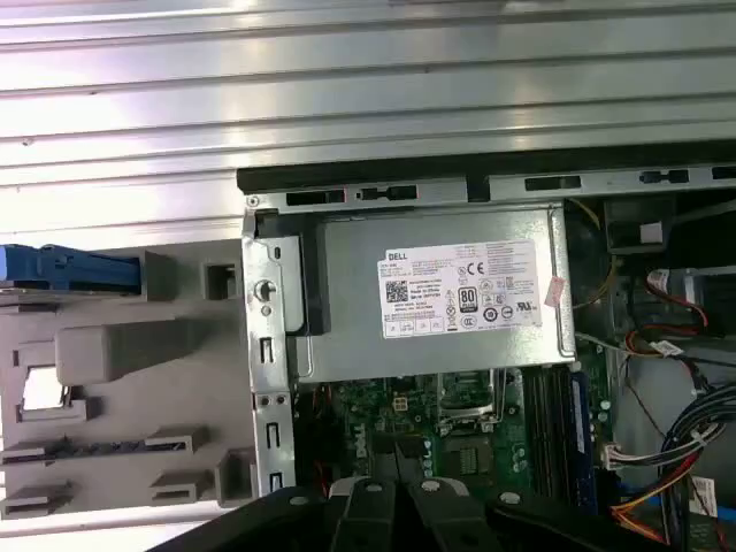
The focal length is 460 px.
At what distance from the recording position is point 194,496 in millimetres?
339

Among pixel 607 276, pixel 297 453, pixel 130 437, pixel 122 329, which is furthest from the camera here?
pixel 130 437

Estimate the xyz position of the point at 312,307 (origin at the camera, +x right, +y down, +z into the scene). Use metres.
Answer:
(-0.025, 0.011, 0.211)

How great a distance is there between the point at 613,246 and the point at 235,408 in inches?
12.12

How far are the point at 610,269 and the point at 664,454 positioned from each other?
0.440ft

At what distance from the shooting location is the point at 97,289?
282mm

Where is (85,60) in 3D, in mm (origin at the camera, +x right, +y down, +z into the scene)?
(-237, -188, 380)

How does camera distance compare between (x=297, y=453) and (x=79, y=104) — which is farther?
(x=79, y=104)

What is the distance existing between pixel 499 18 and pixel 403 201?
0.28 metres

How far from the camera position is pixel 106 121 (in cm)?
37.9

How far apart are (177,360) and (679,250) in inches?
14.72

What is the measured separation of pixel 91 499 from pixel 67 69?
1.163ft

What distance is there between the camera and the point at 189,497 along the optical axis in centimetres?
33.9

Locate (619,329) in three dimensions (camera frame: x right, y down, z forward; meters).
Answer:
(0.201, 0.037, 0.360)

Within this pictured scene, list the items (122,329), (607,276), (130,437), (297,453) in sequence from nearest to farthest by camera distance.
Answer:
(297,453) → (122,329) → (607,276) → (130,437)

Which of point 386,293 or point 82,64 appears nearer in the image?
point 386,293

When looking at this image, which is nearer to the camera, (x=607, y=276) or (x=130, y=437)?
(x=607, y=276)

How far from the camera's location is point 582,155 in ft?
0.70

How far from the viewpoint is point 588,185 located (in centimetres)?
21.5

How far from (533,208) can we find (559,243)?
2.1cm

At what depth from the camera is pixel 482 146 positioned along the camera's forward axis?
387 mm

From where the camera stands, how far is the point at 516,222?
221 mm

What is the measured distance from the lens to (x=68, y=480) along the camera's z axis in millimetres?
356
